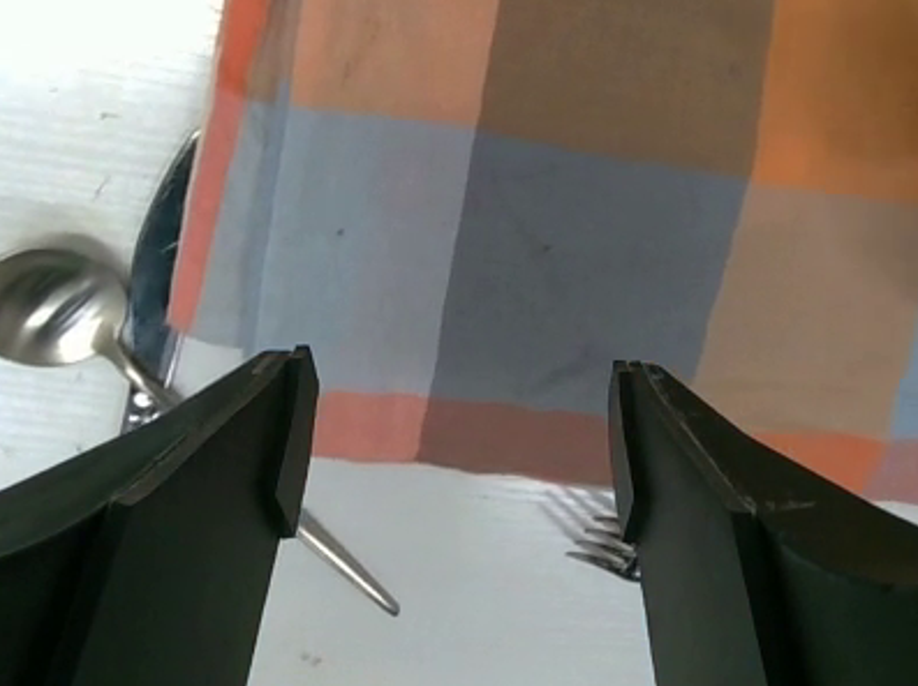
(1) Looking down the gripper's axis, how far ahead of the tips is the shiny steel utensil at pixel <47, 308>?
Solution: Estimated 0.101 m.
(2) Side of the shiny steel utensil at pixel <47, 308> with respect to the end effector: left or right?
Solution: Hmm, left.
